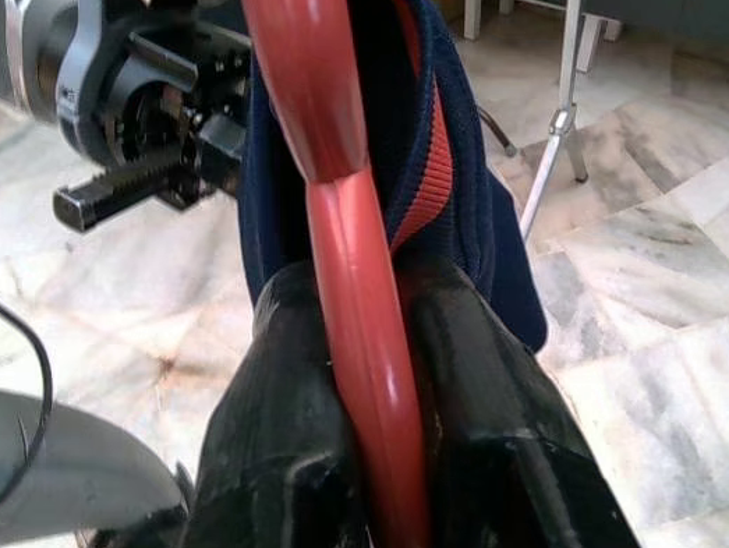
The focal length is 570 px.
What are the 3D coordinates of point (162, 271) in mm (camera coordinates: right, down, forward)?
(-426, -8, 1202)

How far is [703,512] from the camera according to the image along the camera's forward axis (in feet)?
2.57

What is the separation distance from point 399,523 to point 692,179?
53.32 inches

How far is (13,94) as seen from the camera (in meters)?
0.21

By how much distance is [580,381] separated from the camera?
92.5cm

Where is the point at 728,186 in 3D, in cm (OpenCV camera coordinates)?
(79.1, -19.0, 116.1)

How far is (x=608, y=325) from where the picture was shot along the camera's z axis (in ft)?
3.21

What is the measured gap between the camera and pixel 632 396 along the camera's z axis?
89.6 cm

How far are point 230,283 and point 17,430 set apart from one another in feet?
2.69

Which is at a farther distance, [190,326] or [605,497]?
[190,326]

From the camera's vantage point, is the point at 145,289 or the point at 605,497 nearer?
the point at 605,497

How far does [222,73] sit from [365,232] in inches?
5.84

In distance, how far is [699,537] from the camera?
765 millimetres

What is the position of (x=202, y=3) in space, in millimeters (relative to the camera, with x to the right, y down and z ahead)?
(-56, -94, 192)

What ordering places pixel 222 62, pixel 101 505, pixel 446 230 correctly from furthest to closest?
pixel 101 505, pixel 222 62, pixel 446 230

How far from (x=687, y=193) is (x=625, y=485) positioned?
671 mm

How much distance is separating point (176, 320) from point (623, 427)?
82.7cm

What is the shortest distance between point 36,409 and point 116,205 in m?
0.25

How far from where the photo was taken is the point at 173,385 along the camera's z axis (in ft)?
3.35

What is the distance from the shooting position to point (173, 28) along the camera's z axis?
18.8 cm

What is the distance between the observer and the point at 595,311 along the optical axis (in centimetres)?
100.1

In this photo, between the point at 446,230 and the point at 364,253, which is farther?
the point at 446,230

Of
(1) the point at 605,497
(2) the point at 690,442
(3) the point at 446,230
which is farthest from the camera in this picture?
(2) the point at 690,442
